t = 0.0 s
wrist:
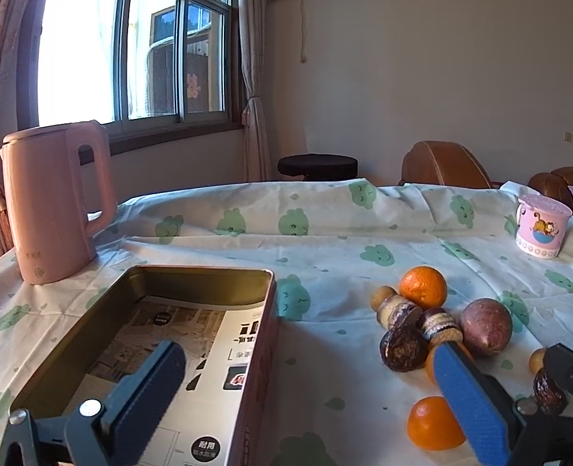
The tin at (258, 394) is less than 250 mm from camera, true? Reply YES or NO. YES
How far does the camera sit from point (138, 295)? 276 mm
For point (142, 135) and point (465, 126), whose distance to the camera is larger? point (465, 126)
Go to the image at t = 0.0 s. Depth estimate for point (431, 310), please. 216 mm
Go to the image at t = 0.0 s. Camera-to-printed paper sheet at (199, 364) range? 209 mm
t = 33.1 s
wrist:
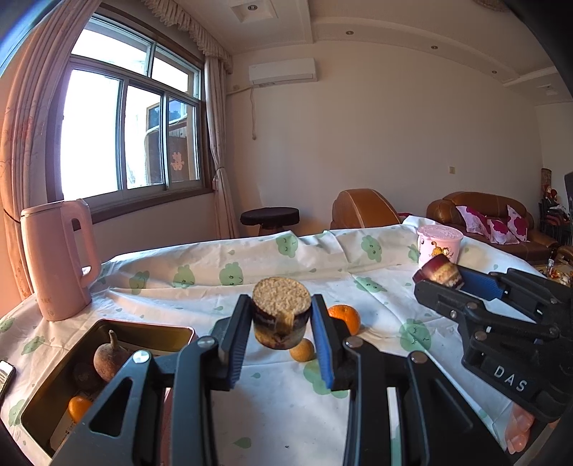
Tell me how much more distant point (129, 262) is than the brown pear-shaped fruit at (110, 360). 230 mm
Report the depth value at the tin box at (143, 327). 201 mm
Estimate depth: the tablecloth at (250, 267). 393 mm
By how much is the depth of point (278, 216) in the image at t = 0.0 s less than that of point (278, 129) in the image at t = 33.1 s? 1834 mm
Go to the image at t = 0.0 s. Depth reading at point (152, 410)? 74 mm
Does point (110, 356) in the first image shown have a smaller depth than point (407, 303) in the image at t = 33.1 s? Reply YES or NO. YES
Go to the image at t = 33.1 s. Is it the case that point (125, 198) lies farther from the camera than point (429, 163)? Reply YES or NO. NO
